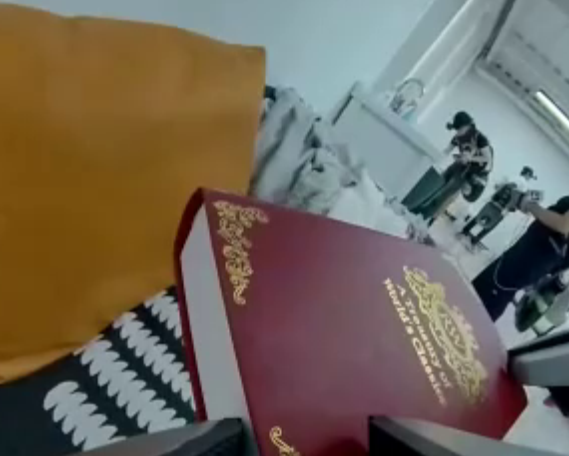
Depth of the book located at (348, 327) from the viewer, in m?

0.114

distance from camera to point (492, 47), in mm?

3738

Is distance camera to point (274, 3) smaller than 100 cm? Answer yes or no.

Yes

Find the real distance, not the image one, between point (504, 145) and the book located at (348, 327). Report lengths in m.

5.543

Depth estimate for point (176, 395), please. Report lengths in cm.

34.5

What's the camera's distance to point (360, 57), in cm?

110.9

